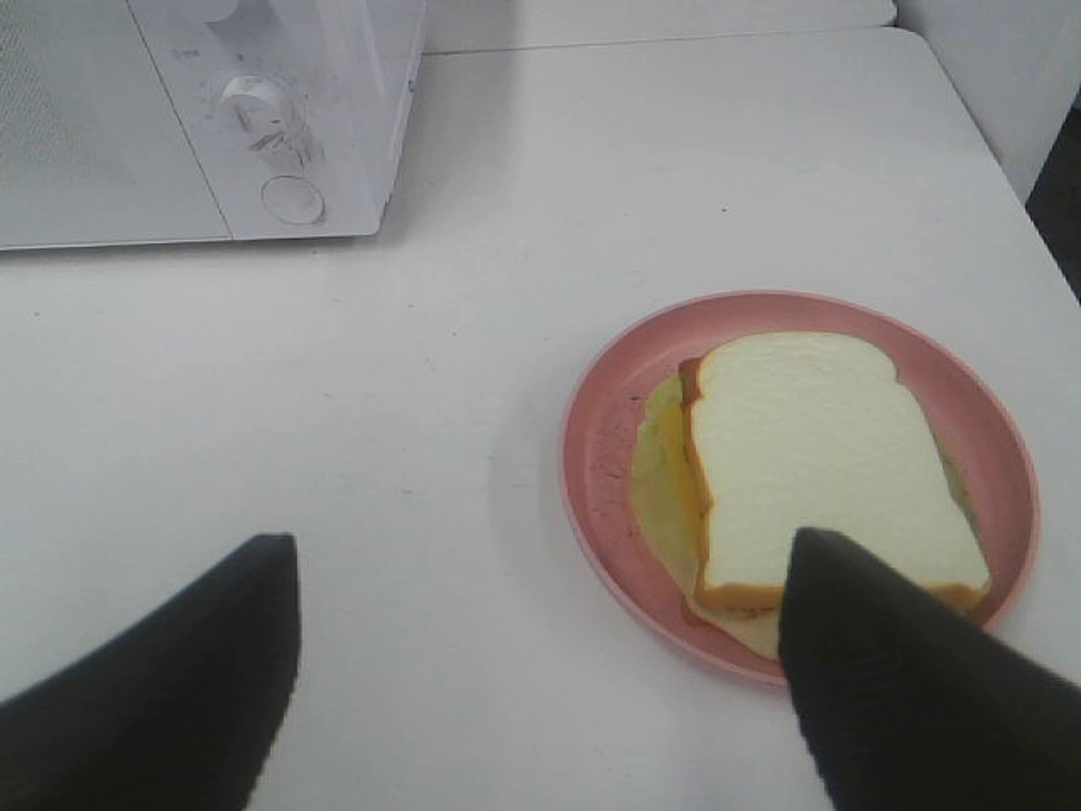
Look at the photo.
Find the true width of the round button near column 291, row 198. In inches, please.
That'd be about 1.4 in.
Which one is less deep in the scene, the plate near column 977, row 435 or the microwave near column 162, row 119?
The plate, by the look of it.
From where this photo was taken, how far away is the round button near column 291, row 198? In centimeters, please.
Somewhere near 50.3 cm.
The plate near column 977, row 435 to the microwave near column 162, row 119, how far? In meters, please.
That's roughly 0.448 m.
